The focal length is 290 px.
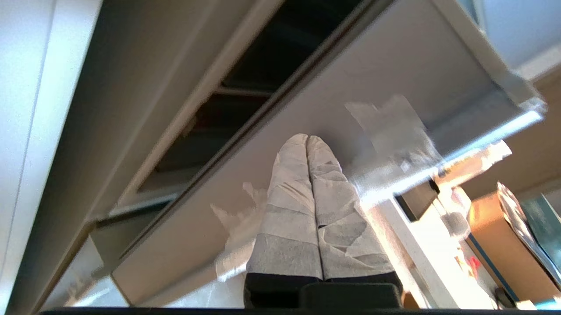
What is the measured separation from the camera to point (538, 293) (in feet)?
2.845

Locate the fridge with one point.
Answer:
[245, 87]

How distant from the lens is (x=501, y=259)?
90.2 centimetres

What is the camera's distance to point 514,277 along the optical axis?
0.891 metres

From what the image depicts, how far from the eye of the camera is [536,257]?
852 millimetres
